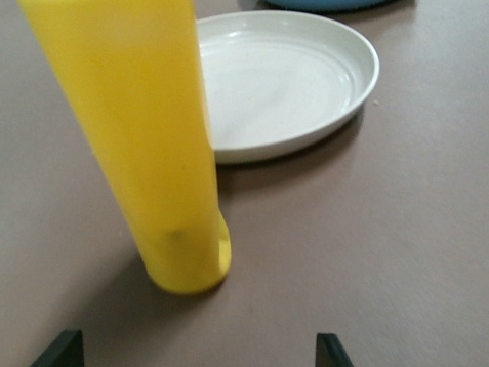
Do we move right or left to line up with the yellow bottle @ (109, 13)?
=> left
